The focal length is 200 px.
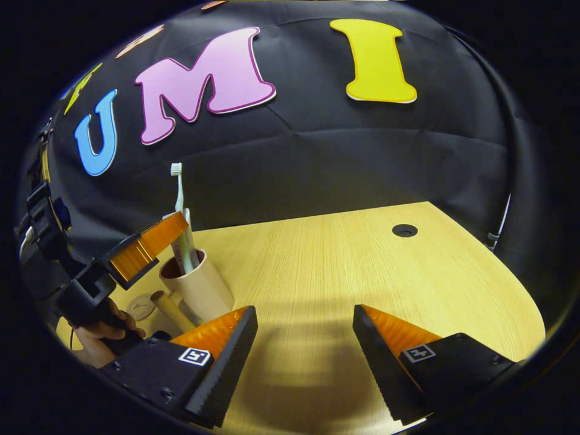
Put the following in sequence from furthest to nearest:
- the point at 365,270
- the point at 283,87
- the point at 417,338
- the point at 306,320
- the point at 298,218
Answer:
the point at 298,218 → the point at 283,87 → the point at 365,270 → the point at 306,320 → the point at 417,338

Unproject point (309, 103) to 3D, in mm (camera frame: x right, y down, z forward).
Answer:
(34, -264, 331)

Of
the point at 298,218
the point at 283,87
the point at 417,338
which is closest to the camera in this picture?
the point at 417,338

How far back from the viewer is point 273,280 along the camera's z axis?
0.303 m

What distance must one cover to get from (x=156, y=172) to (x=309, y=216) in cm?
45.1

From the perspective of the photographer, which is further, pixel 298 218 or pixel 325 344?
pixel 298 218

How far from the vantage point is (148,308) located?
26.2 centimetres

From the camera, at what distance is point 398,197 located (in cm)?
43.9

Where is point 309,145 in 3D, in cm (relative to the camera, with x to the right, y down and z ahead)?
(3.9, -17.3, 38.8)

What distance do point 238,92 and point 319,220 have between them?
0.391 metres

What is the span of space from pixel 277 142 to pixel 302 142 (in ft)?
0.172

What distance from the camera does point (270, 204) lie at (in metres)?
0.493

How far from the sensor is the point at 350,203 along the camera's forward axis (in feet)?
1.542

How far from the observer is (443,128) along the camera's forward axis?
305mm

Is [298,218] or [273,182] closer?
[273,182]

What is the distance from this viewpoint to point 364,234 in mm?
372

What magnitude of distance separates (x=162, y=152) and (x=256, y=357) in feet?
1.721

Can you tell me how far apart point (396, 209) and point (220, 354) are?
0.483m

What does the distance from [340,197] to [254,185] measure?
21.2cm

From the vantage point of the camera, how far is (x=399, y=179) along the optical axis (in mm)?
408

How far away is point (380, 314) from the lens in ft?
0.366

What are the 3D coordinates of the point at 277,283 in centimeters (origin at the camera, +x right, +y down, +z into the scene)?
(-2.2, 11.8, 29.2)

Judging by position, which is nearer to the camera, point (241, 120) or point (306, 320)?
point (306, 320)
